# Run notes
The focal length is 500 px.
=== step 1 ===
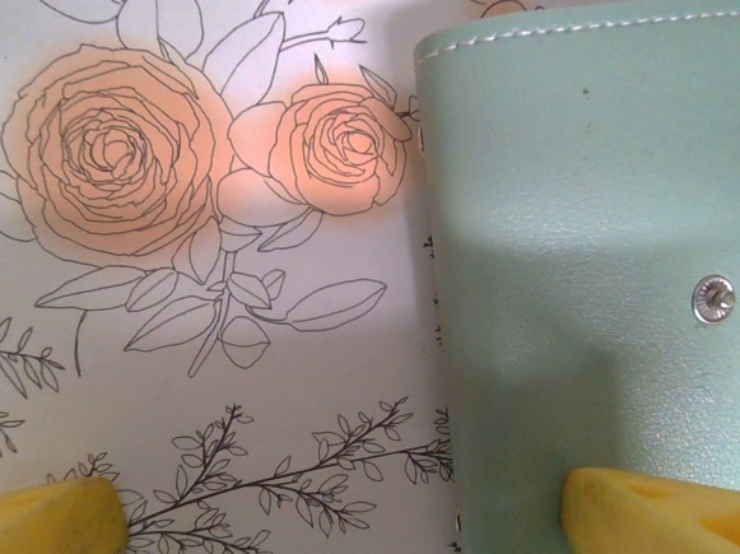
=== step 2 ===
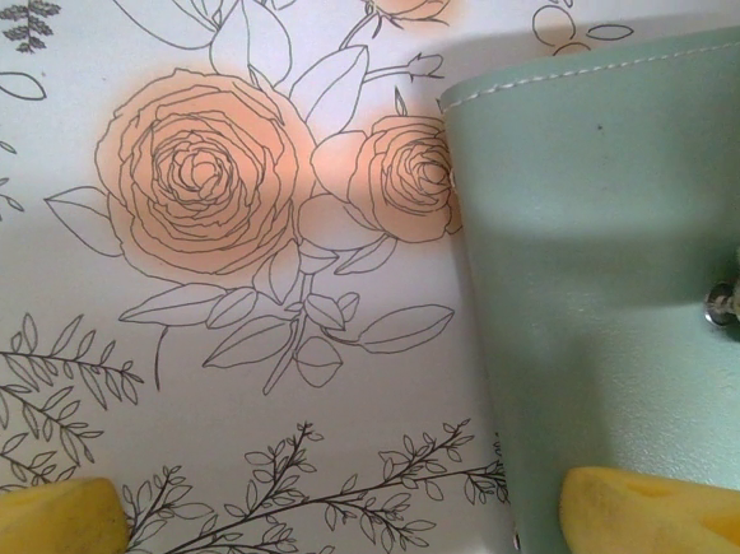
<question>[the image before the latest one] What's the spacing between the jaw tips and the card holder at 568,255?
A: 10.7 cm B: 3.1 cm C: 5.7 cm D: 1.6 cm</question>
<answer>C</answer>
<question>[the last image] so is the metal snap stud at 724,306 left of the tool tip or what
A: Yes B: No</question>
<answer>B</answer>
